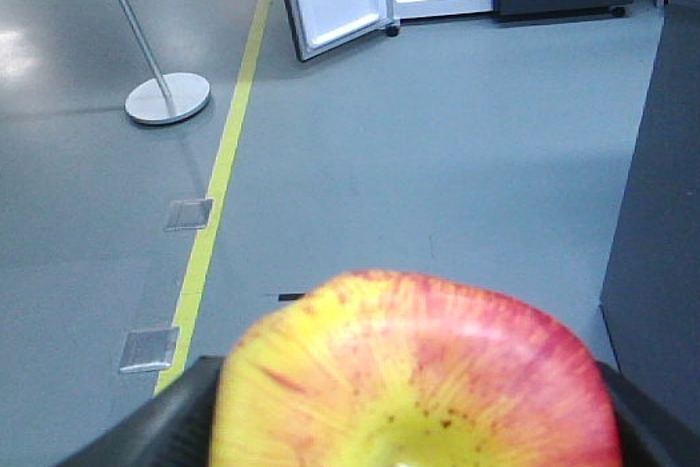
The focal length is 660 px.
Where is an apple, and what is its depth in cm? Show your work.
Location: (415, 430)
Edge pixels: (214, 426), (615, 426)
Size in the image = 615 − 214 = 401 px
Actual size ≈ 5.6 cm
Distance from the camera = focal length × actual size ÷ size in the image = 660 × 5.6 ÷ 401 = 9.2 cm
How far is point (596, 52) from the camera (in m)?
2.19
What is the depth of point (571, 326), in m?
1.45
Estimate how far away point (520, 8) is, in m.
2.32
